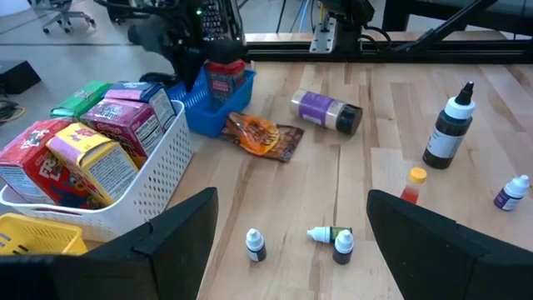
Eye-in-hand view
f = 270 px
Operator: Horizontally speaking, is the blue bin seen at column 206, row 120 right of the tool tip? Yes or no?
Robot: no
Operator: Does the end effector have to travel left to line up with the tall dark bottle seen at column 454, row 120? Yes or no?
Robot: no
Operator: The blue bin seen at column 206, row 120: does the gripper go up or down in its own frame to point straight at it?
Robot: down
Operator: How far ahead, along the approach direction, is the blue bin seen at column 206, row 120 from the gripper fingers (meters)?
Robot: 0.326
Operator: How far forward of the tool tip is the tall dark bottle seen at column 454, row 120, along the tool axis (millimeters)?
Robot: 208
